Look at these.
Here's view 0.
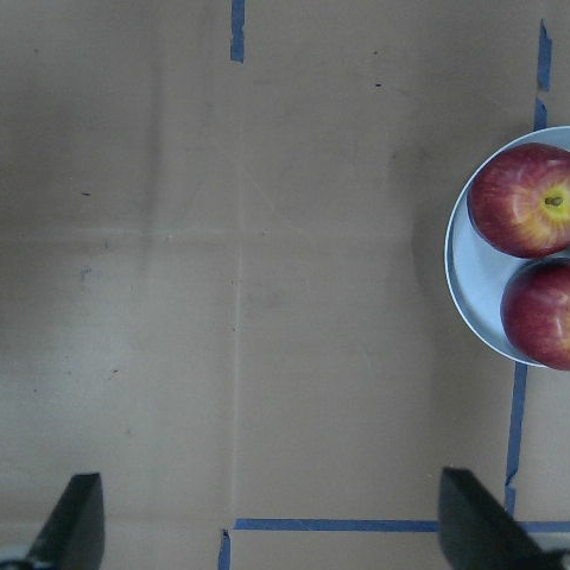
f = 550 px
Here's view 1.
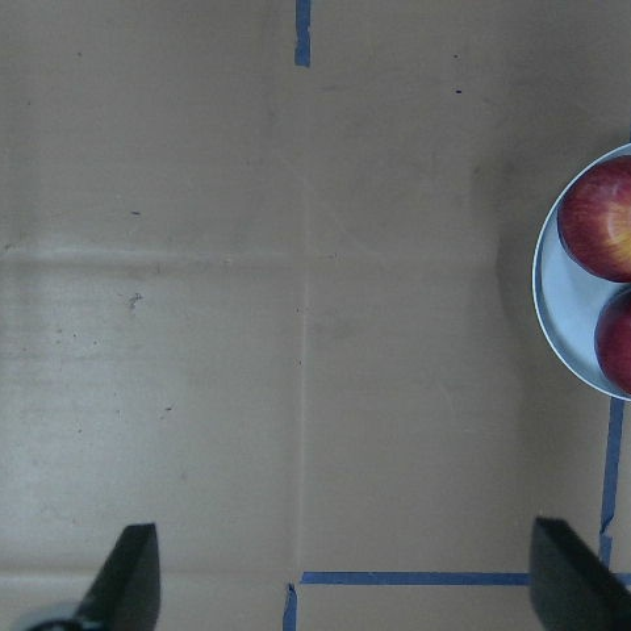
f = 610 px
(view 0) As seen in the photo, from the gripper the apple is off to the right.
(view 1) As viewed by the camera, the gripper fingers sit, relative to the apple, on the left.
